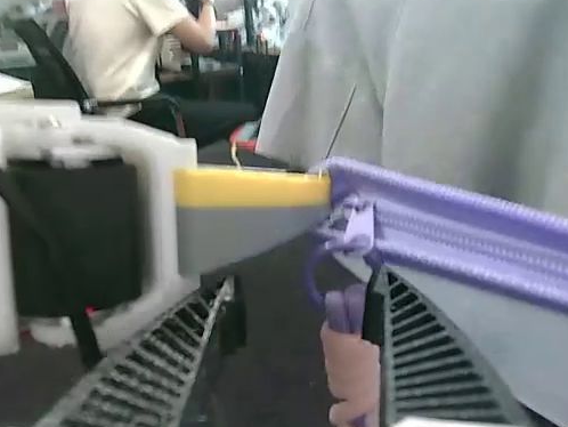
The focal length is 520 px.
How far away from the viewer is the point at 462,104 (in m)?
0.585

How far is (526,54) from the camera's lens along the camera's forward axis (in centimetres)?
53.6

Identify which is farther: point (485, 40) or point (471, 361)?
point (485, 40)

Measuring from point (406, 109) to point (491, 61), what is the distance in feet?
0.355

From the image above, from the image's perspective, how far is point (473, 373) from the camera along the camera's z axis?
9.2 centimetres

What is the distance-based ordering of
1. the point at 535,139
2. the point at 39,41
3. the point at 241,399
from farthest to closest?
the point at 39,41 → the point at 535,139 → the point at 241,399

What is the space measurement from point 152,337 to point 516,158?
544 mm

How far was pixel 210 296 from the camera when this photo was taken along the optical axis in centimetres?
12.3

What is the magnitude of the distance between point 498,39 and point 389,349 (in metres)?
0.538

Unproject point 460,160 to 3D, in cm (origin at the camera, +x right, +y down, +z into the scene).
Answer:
(20.5, -6.2, 60.0)

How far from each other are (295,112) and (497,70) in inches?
10.46

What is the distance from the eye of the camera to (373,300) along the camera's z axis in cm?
11.9

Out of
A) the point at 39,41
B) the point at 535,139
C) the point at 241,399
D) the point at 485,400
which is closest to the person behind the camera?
the point at 485,400

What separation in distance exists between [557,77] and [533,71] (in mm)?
23

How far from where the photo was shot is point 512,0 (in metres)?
0.531

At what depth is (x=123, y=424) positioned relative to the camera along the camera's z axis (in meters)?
0.084

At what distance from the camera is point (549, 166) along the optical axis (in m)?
0.551

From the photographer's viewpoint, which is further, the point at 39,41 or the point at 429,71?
the point at 39,41

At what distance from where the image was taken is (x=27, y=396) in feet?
1.013

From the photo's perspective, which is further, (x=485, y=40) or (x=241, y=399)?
(x=485, y=40)

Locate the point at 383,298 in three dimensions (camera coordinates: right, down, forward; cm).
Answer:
(2.2, 1.9, 11.6)

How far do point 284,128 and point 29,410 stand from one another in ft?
1.634

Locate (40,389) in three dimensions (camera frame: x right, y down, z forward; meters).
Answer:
(-0.146, 0.106, 0.314)
